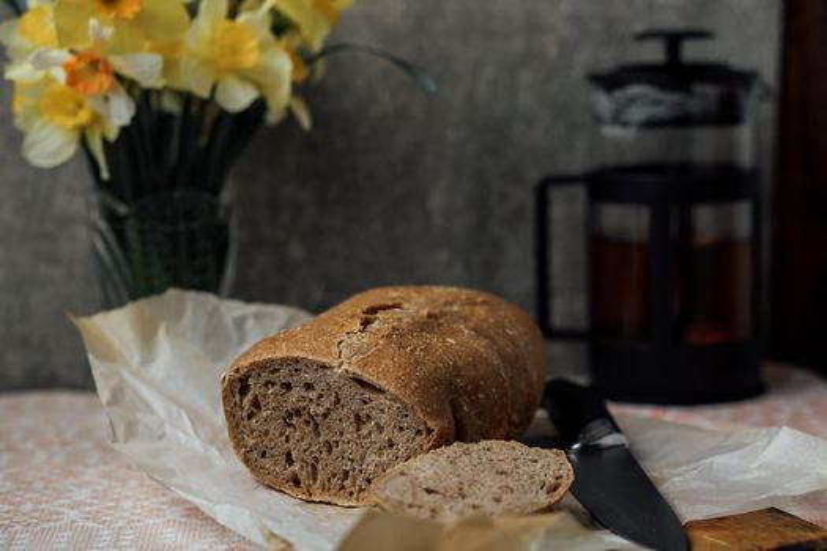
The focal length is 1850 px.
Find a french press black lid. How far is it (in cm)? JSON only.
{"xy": [673, 87], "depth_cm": 103.9}
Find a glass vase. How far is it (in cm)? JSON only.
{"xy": [161, 244], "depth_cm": 101.8}
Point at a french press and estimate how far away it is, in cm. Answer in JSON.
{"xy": [668, 232], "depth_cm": 104.8}
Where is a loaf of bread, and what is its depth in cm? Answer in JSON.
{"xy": [380, 388], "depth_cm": 85.5}
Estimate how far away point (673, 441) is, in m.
0.94
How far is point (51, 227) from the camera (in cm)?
112.4
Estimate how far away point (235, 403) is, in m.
0.90
